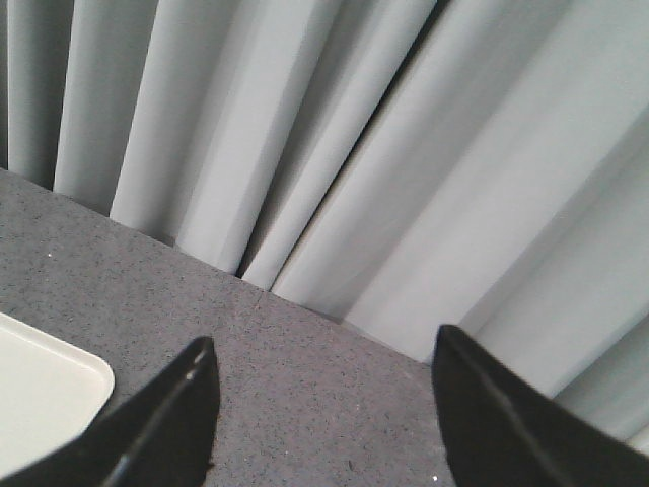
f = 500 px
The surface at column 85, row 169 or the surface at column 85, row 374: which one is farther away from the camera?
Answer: The surface at column 85, row 169.
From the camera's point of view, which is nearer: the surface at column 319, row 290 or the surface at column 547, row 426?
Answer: The surface at column 547, row 426.
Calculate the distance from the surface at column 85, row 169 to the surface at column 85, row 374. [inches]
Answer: 11.8in.
